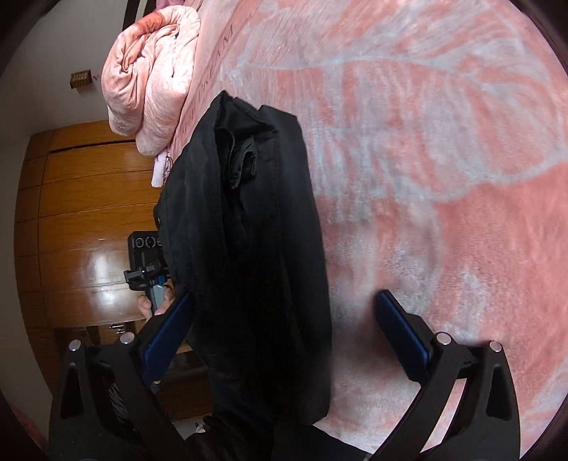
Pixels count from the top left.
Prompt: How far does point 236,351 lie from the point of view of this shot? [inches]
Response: 4.4 inches

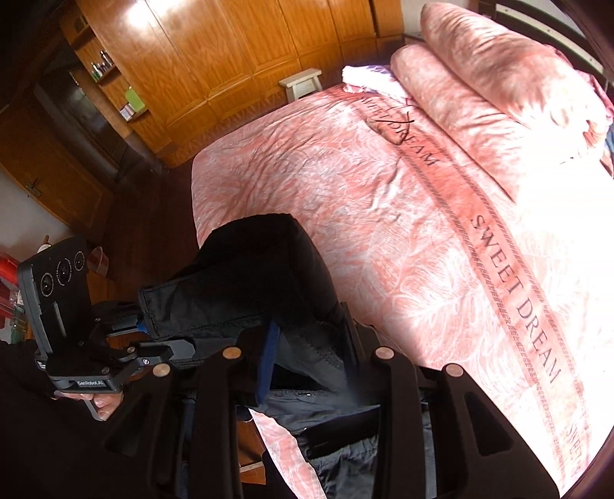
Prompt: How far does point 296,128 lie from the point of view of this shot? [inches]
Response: 27.6 inches

